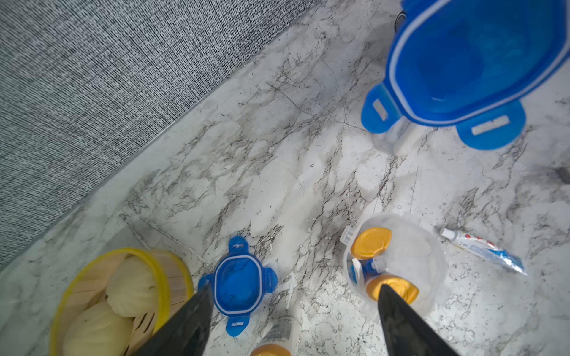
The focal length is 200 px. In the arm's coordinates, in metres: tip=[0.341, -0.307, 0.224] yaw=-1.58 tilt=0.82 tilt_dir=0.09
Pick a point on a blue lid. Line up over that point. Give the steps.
Blue lid: at (240, 281)
Where the gripper would land: (307, 268)
Offset right in the image ~ -0.102 m
Offset up in the image ~ -0.016 m
Image right, in the arm's axes = (cos(yaw), sin(yaw)) = (cos(-1.58), sin(-1.58)) = (-0.009, -1.000)
Image up, in the arm's axes = (-sin(yaw), cos(yaw)) = (1.000, -0.009)
Move = offset right * image right + offset up * image up = -0.102 * (-0.009, -1.000) + (-0.016) * (1.000, -0.009) = (-0.015, 0.102) m
New position = tip + move = (0.341, -0.307) + (-0.015, 0.102) = (0.326, -0.205) m
Distance to move = sqrt((-0.015)**2 + 0.102**2) = 0.103 m
Lined up before the move (within 0.02 m)? 0.103 >= 0.02, so no
